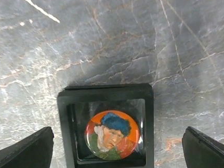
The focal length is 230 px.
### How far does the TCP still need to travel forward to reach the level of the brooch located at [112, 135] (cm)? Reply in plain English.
Estimated 1.2 centimeters.

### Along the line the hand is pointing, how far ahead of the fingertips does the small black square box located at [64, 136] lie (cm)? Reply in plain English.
0.9 centimeters ahead.

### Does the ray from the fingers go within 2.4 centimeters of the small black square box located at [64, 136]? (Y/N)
N

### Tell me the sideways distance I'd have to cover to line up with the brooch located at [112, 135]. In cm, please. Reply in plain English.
0.4 centimeters left.

